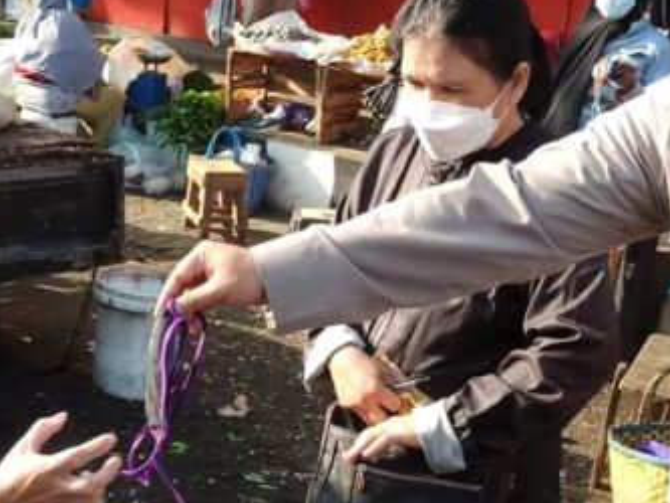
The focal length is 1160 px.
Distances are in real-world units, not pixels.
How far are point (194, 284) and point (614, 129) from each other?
2.50ft

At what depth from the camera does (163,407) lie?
2093 mm

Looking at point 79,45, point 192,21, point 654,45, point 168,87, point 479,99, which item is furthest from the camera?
point 192,21

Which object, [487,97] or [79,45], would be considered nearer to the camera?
[487,97]

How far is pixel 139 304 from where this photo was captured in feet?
17.2

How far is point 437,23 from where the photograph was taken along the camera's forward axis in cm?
252

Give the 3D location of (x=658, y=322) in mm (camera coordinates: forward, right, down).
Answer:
(5888, 1595, 361)

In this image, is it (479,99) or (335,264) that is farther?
(479,99)

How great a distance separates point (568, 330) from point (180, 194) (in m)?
6.96

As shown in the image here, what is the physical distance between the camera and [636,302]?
5223 mm

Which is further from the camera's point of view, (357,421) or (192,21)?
(192,21)

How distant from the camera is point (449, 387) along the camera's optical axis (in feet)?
8.41

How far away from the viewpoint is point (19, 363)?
5859 millimetres

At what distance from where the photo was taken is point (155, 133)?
355 inches

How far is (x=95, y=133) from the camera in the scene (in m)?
8.77

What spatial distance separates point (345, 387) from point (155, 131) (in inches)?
266

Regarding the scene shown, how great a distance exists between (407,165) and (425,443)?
664 millimetres

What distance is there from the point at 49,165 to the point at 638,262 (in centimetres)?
264

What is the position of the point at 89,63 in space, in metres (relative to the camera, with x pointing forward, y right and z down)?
(7.68, -1.63, -1.24)

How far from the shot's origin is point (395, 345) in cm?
263

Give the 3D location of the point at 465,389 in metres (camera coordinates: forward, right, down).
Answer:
(2.43, 0.27, 0.29)

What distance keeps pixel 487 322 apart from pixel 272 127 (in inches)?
262

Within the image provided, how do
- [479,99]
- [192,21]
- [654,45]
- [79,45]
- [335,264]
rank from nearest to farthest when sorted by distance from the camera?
[335,264]
[479,99]
[654,45]
[79,45]
[192,21]
